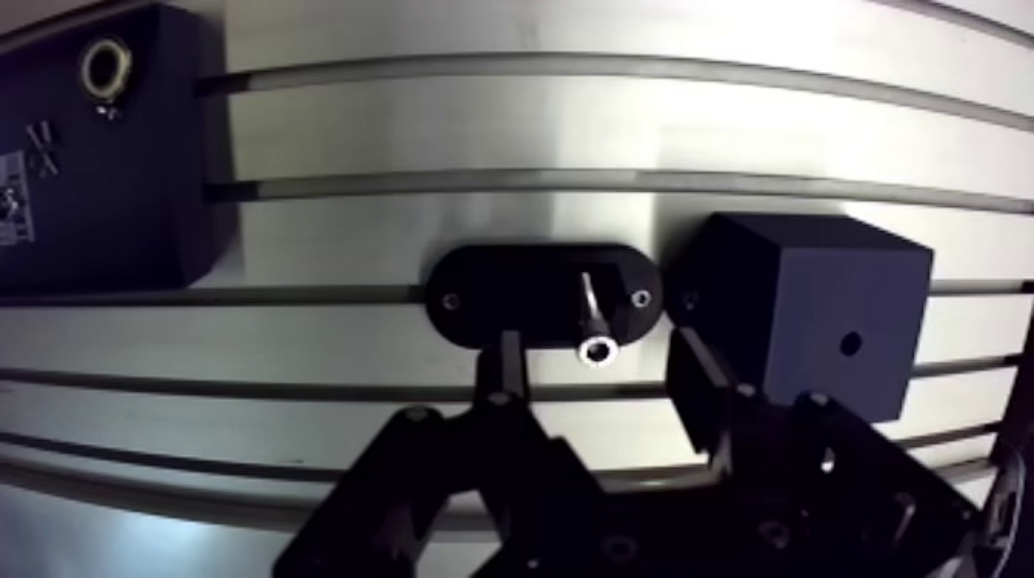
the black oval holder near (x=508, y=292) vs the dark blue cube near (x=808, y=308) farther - The black oval holder
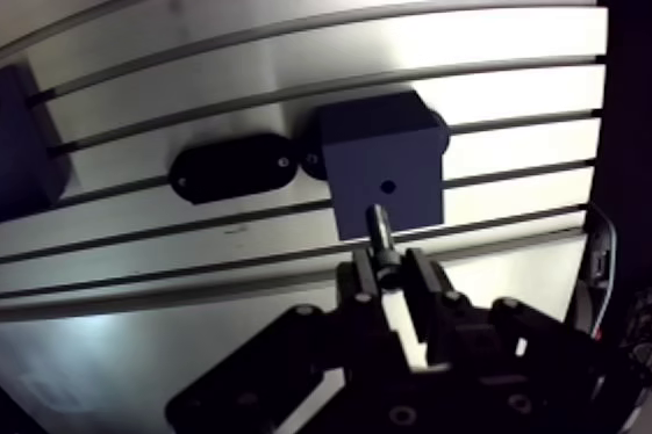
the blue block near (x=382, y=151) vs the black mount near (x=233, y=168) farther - The black mount
